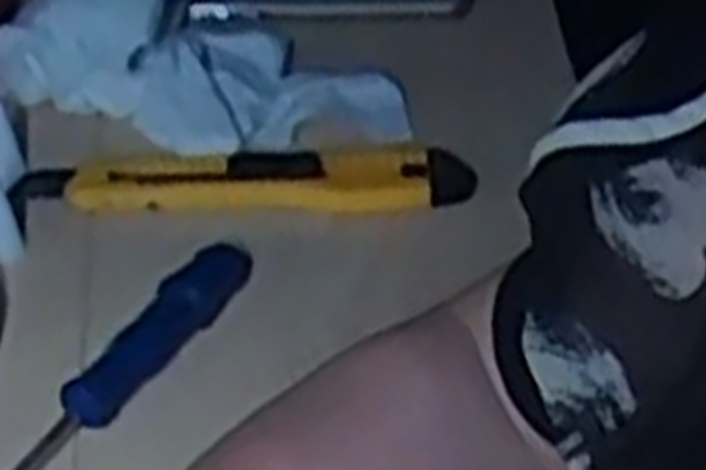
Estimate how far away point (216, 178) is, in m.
0.623
